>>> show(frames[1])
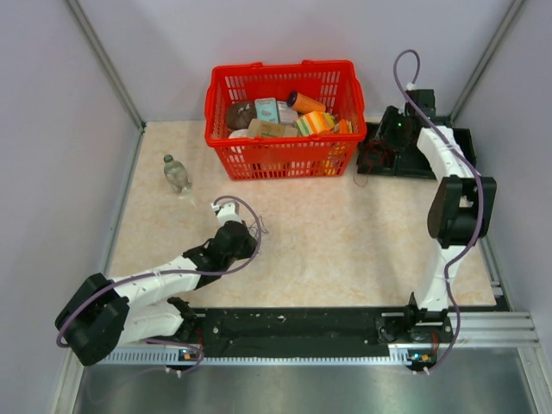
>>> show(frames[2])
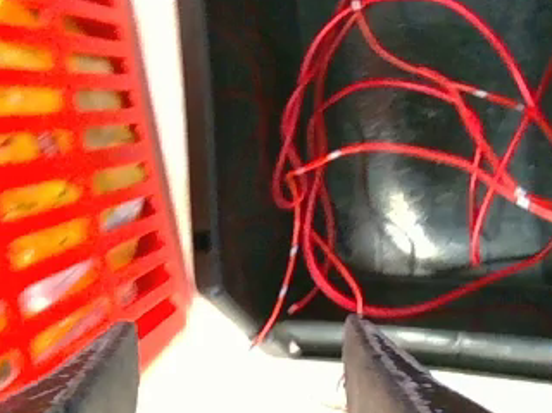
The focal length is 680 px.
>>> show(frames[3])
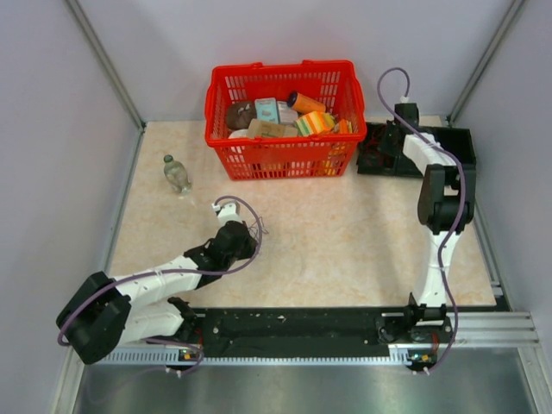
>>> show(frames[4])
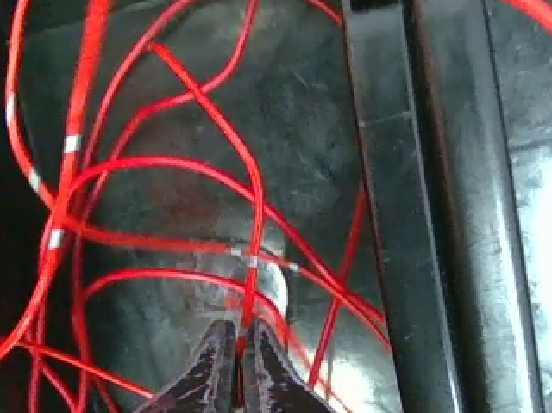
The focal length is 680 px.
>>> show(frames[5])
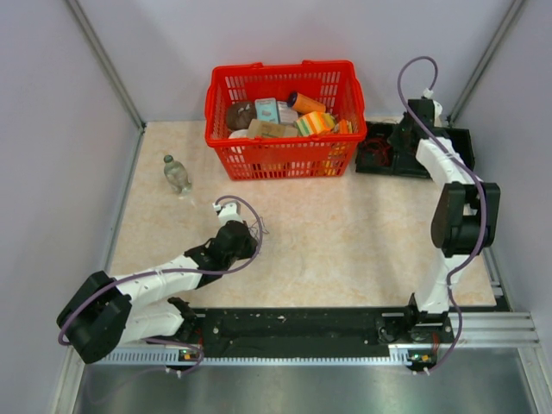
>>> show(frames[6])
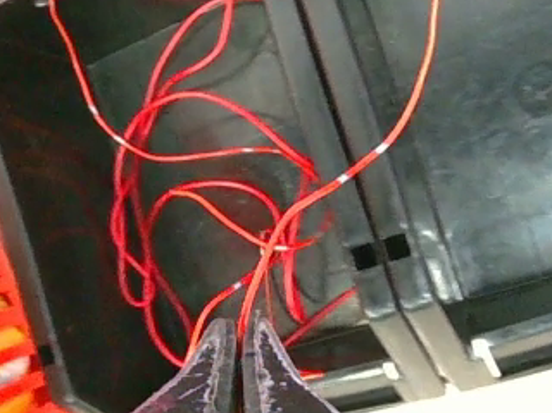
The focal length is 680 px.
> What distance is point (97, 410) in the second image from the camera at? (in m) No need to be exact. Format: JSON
{"answer_m": 0.11}
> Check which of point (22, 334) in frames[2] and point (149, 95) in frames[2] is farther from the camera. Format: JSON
{"answer": "point (149, 95) in frames[2]"}
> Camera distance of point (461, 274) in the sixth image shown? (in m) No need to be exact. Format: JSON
{"answer_m": 0.25}
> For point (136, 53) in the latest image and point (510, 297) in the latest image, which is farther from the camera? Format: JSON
{"answer": "point (136, 53) in the latest image"}
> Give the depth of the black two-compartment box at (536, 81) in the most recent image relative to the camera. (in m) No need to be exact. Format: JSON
{"answer_m": 0.24}
